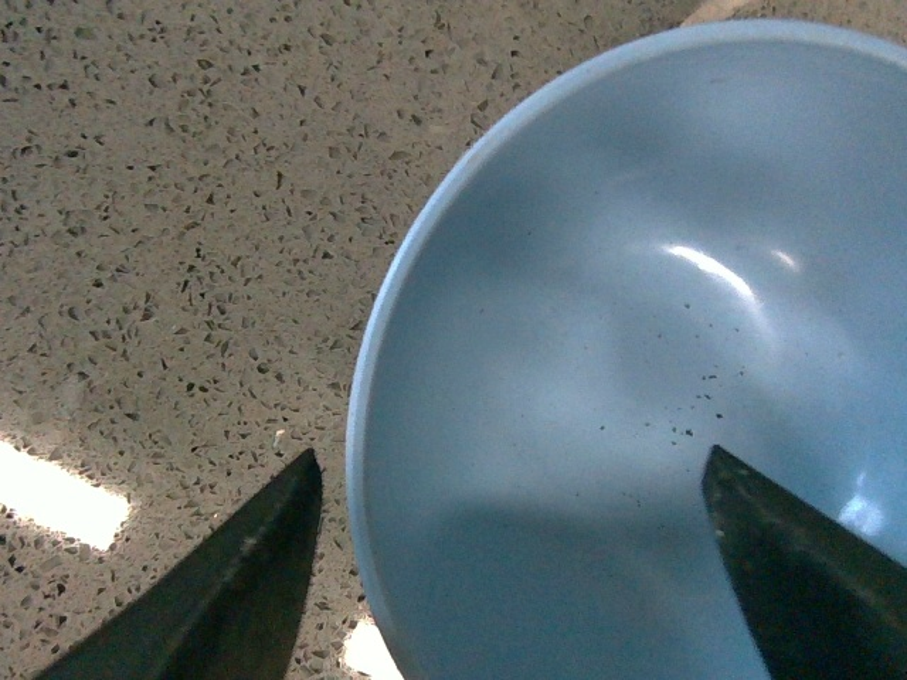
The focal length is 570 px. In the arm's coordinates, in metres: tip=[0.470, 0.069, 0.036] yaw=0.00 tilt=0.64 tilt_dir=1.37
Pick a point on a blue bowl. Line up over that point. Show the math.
Blue bowl: pixel (654, 275)
Spot straight below the gripper: (474, 456)
Gap right in the image ≈ 0.042 m
Gap up in the image ≈ 0.043 m
Image right, in the arm's axes = (cos(yaw), sin(yaw)) = (cos(0.00), sin(0.00)) = (1.000, 0.000)
Image up, in the arm's axes = (-sin(yaw), cos(yaw)) = (0.000, 1.000)
Move = gap right · image right + gap up · image up = 0.042 · (1.000, 0.000) + 0.043 · (0.000, 1.000) = (0.042, 0.043) m
Target = tip + move = (0.470, 0.069) + (0.042, 0.043) = (0.512, 0.112) m
Distance to move = √(0.042² + 0.043²) = 0.060 m
Lined up before moving (within 0.02 m)? 0.060 ≥ 0.02, so no
